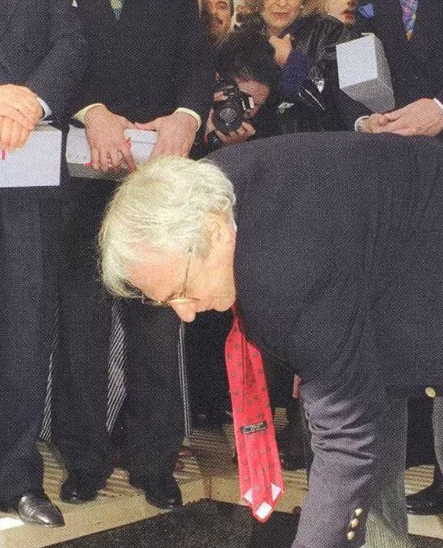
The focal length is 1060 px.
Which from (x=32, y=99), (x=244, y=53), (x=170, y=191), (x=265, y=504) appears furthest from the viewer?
(x=244, y=53)

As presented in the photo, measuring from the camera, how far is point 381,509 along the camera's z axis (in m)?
2.30

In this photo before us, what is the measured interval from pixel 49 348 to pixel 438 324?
125cm

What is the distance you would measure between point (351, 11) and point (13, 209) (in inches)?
54.7

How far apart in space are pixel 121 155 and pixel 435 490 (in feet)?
4.26

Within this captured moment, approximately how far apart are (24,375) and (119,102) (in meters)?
0.83

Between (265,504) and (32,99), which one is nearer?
(265,504)

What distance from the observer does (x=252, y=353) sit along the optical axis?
2133 mm

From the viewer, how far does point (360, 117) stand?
2746 millimetres

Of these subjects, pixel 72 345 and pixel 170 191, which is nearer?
pixel 170 191

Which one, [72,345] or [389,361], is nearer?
[389,361]

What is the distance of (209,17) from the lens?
3608mm

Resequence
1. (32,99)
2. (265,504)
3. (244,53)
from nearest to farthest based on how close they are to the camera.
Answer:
1. (265,504)
2. (32,99)
3. (244,53)

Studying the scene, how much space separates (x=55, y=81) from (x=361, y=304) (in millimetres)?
1323

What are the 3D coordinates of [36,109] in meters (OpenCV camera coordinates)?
(-0.46, -0.41, 2.60)

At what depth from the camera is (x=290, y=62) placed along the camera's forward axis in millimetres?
3059

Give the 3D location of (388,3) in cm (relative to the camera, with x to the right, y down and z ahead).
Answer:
(42, -69, 269)

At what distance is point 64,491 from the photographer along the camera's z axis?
2.98m

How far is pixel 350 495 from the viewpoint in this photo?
1.69 meters

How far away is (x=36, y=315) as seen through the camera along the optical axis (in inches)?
108

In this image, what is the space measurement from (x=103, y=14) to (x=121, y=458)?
142 centimetres

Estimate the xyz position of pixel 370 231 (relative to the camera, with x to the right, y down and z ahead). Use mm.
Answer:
(252, -73, 1799)

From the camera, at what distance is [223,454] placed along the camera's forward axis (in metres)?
3.72
